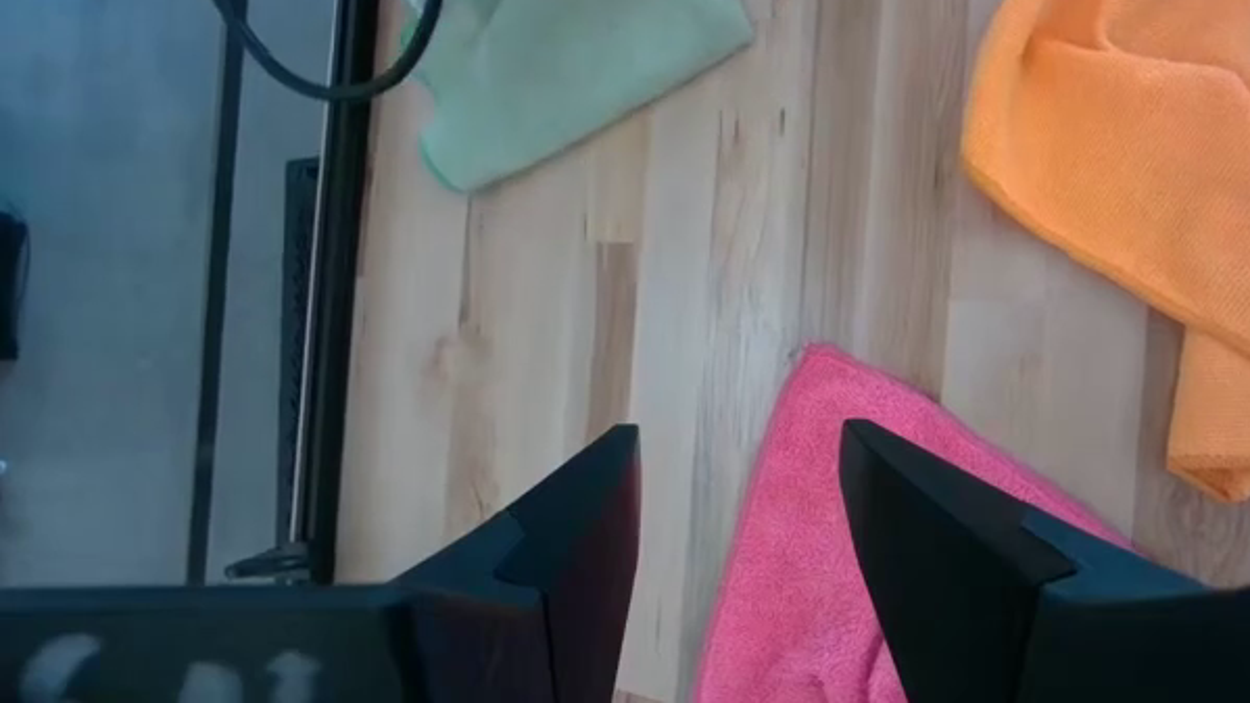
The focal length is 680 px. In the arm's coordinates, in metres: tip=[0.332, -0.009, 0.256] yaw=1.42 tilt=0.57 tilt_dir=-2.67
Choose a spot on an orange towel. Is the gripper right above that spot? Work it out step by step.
Orange towel: pixel (1152, 119)
Going straight down, the gripper lands at: (873, 419)
Gap right in the picture ≈ 0.129 m
Gap up in the picture ≈ 0.134 m
Picture right, in the arm's axes = (cos(yaw), sin(yaw)) = (cos(1.42), sin(1.42)) = (0.150, 0.989)
Picture up, in the arm's axes = (-sin(yaw), cos(yaw)) = (-0.989, 0.150)
Move = gap right · picture right + gap up · picture up = 0.129 · (0.150, 0.989) + 0.134 · (-0.989, 0.150) = (-0.113, 0.148) m
Goal = tip + move = (0.332, -0.009) + (-0.113, 0.148) = (0.219, 0.139) m
Length of the move = √((-0.113)² + 0.148²) = 0.186 m
Lined up (within 0.02 m)? 0.186 ≥ 0.02, so no
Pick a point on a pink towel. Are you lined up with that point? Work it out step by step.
Pink towel: pixel (796, 647)
Going straight down, the gripper lands at: (873, 419)
Gap right in the picture ≈ -0.043 m
Gap up in the picture ≈ -0.121 m
Picture right, in the arm's axes = (cos(yaw), sin(yaw)) = (cos(1.42), sin(1.42)) = (0.150, 0.989)
Picture up, in the arm's axes = (-sin(yaw), cos(yaw)) = (-0.989, 0.150)
Move = gap right · picture right + gap up · picture up = -0.043 · (0.150, 0.989) + (-0.121) · (-0.989, 0.150) = (0.113, -0.061) m
Goal = tip + move = (0.332, -0.009) + (0.113, -0.061) = (0.445, -0.070) m
Length of the move = √(0.113² + (-0.061)²) = 0.128 m
Lined up (within 0.02 m)? 0.128 ≥ 0.02, so no
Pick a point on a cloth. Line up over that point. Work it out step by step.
Cloth: pixel (577, 32)
Going straight down, the gripper lands at: (873, 419)
Gap right in the picture ≈ -0.172 m
Gap up in the picture ≈ 0.247 m
Picture right, in the arm's axes = (cos(yaw), sin(yaw)) = (cos(1.42), sin(1.42)) = (0.150, 0.989)
Picture up, in the arm's axes = (-sin(yaw), cos(yaw)) = (-0.989, 0.150)
Move = gap right · picture right + gap up · picture up = -0.172 · (0.150, 0.989) + 0.247 · (-0.989, 0.150) = (-0.270, -0.133) m
Goal = tip + move = (0.332, -0.009) + (-0.270, -0.133) = (0.062, -0.142) m
Length of the move = √((-0.270)² + (-0.133)²) = 0.301 m
Lined up before the move (within 0.02 m)? 0.301 ≥ 0.02, so no
